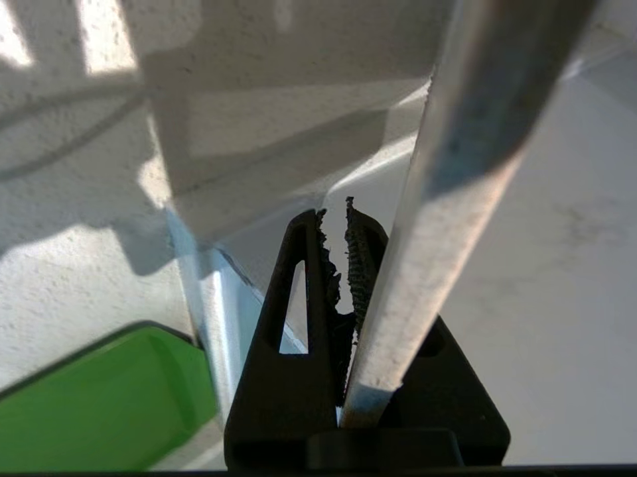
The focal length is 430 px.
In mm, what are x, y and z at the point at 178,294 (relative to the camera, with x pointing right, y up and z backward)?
(-122, -49, -363)

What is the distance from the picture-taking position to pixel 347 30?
29.0 centimetres

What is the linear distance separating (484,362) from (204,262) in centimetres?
18.8

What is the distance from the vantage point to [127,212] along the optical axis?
27.0 cm

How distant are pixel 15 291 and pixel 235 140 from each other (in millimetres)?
170

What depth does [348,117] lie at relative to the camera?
0.35 metres

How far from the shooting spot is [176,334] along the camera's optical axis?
1.302 feet

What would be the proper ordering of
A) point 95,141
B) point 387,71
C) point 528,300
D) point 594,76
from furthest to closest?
point 594,76
point 387,71
point 528,300
point 95,141

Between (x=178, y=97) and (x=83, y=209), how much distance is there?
0.09 meters

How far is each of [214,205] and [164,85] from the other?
8.8 cm

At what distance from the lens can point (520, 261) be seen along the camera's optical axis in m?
0.30

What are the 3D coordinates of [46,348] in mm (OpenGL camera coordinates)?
(-204, -83, -303)

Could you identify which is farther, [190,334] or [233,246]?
[190,334]

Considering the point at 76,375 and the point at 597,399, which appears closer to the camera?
the point at 597,399

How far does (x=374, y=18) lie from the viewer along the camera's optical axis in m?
0.30

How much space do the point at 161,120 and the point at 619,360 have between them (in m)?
0.31

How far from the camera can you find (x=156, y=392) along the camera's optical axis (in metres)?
0.43

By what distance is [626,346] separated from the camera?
26.6cm

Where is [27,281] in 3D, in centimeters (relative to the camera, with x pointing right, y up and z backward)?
(-18.3, -2.7, -25.5)

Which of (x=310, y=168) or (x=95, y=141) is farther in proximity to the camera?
(x=310, y=168)

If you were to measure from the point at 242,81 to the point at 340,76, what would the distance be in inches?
3.34

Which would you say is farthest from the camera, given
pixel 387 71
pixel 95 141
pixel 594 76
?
pixel 594 76

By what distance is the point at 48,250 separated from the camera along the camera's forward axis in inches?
9.84
